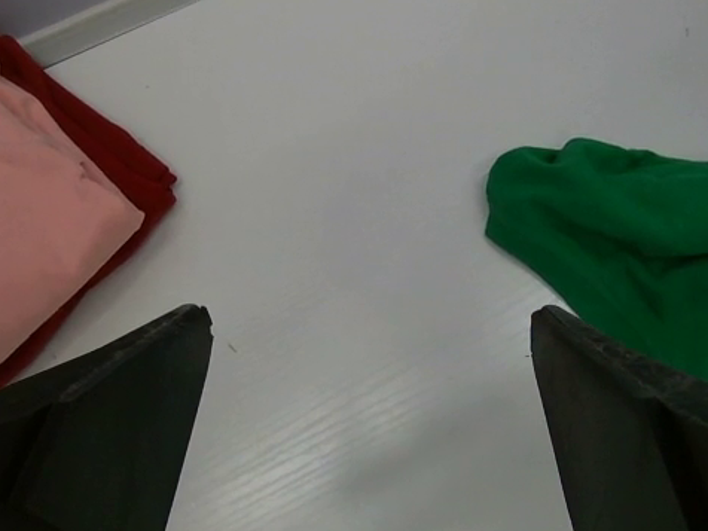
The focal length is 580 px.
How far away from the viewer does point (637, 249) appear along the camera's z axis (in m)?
0.312

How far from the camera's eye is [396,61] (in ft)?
1.284

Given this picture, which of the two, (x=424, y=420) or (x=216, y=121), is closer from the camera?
(x=424, y=420)

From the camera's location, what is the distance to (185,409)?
0.136m

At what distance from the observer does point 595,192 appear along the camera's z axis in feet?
0.994

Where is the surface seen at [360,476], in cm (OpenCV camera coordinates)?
(0.4, 11.5, 32.1)

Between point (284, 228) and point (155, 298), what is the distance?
0.089 metres

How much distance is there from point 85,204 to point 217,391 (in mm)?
128

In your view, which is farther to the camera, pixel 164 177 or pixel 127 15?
pixel 127 15

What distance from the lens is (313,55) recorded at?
399mm

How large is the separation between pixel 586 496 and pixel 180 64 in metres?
0.388

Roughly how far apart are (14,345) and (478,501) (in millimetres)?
263

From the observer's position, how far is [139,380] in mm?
112

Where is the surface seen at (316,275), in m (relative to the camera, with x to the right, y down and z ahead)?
(-0.022, 0.006, 0.355)

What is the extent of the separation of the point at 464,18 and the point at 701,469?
1.262 ft

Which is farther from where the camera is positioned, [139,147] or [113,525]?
[139,147]

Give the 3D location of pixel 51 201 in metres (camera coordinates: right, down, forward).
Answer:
(-0.166, -0.035, 0.328)

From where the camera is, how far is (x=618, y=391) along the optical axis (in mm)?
92

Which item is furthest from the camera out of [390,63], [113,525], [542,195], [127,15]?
[127,15]

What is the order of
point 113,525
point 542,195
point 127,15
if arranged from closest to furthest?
point 113,525
point 542,195
point 127,15

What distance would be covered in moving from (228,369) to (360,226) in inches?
4.54

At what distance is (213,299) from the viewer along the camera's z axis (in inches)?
14.10

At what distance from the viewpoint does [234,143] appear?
1.268 ft
